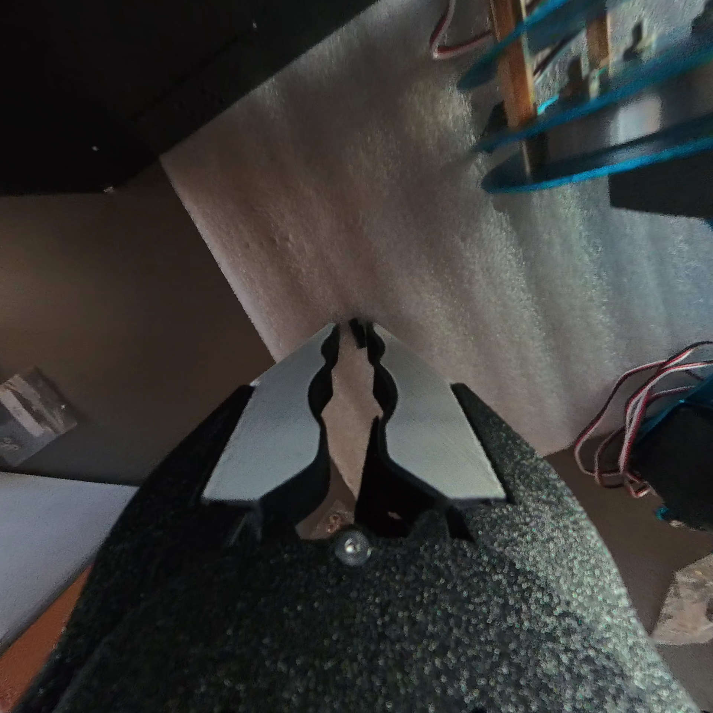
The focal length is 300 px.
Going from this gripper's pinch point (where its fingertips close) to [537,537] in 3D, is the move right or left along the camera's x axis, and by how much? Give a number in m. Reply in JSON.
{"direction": "right", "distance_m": 0.035}

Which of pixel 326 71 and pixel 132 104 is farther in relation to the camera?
pixel 326 71

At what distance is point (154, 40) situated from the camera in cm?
7.5

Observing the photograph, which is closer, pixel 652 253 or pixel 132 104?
pixel 132 104

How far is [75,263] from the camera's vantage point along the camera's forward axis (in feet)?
0.497

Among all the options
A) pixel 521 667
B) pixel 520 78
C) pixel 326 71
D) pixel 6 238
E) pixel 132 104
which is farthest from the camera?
pixel 6 238

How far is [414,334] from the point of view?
0.155 m

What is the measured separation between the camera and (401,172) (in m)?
0.134

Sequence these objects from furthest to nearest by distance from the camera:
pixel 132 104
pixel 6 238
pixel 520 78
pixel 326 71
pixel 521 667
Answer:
pixel 6 238 → pixel 326 71 → pixel 132 104 → pixel 520 78 → pixel 521 667

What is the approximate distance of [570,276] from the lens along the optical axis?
143 mm

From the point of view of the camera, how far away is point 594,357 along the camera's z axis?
154mm

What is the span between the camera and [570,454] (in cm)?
17.2

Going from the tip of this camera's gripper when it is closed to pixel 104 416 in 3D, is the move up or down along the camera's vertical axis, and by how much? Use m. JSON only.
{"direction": "down", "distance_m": 0.050}

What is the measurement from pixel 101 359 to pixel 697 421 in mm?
300

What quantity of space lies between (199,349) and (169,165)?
0.088 meters

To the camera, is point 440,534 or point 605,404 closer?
point 440,534

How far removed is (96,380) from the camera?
0.555ft

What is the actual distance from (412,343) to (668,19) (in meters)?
0.158

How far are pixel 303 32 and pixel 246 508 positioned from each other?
0.505 ft

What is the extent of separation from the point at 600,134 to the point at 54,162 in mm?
154

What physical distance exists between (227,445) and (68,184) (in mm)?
124

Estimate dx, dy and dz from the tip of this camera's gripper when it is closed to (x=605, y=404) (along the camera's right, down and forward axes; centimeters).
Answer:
(13.3, 4.1, 0.6)

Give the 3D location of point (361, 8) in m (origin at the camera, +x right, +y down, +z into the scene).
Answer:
(0.002, -0.132, 0.113)

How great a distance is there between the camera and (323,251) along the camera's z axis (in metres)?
0.145

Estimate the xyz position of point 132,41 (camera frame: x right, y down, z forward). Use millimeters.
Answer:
(-54, -76, 72)

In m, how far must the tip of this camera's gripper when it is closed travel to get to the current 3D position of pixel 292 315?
0.033

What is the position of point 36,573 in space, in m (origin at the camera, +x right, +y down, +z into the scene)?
(-0.143, 0.097, 0.133)
